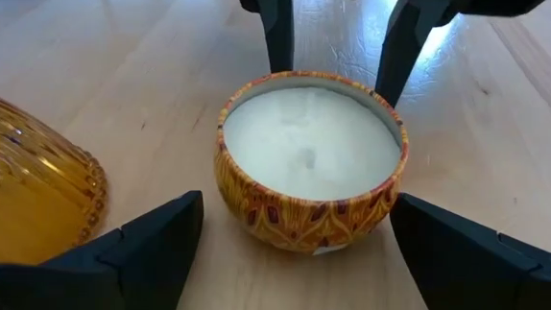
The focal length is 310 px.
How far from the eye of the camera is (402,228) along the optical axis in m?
0.100

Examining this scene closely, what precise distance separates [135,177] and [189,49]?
0.327 feet

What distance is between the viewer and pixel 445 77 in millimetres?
186

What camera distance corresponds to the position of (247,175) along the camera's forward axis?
83 mm

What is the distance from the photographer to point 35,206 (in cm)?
9.1

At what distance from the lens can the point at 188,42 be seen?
7.73 inches

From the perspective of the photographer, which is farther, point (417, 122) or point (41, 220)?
point (417, 122)

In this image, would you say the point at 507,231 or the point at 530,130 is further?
the point at 530,130

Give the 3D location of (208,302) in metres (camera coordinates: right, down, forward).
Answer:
(-0.021, 0.046, 0.096)

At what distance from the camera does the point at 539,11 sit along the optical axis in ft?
0.843

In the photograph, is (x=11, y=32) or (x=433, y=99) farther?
(x=11, y=32)

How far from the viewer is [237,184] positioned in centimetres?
8.5

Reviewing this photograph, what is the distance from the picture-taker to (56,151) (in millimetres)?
103

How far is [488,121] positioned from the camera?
6.38 inches

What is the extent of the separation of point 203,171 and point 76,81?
9.8 centimetres

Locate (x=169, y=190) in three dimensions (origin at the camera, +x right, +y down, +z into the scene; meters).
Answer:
(-0.042, 0.014, 0.123)

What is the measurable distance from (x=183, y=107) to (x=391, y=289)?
12.0 centimetres

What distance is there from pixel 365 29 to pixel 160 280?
0.687 ft

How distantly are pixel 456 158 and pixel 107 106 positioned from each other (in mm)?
169

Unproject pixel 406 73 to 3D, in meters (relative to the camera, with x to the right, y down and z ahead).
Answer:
(0.055, -0.034, 0.131)

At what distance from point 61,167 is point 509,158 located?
0.185 m

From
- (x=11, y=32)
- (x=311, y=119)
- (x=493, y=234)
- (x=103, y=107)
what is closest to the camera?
(x=493, y=234)

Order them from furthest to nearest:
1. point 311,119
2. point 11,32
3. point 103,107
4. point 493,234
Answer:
point 11,32
point 103,107
point 311,119
point 493,234
